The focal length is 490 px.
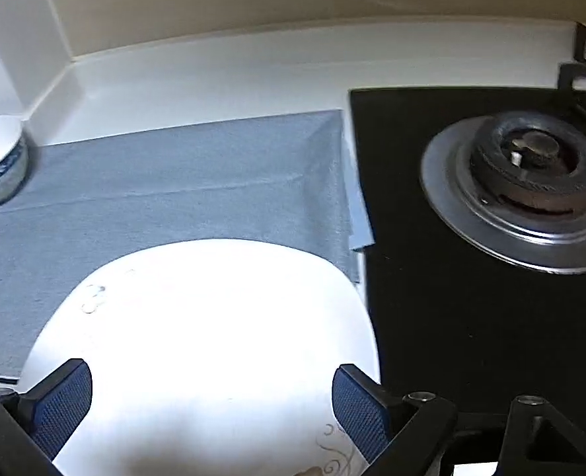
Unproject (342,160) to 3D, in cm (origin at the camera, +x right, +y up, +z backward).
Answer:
(4.3, 6.5, -41.7)

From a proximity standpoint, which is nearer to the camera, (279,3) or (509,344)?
(509,344)

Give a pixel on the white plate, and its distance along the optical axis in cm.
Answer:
(210, 339), 30.1 cm

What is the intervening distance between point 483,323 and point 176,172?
0.293 metres

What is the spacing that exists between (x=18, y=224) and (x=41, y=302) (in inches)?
4.73

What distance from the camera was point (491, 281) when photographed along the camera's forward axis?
1.039 ft

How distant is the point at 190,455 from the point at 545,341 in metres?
0.222

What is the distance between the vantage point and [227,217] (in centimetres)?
39.1

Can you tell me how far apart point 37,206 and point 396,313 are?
0.349 m

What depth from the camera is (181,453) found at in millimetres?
249

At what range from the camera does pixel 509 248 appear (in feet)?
1.088

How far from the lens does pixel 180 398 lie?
27.6cm

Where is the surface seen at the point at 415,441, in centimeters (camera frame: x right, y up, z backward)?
(2.2, -3.4, -7.8)

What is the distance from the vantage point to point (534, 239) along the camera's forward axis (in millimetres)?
332

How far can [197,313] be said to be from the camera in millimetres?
311

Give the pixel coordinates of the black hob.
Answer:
[514, 287]

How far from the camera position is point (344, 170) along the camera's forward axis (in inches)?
16.20

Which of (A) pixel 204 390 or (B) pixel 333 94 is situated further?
(B) pixel 333 94
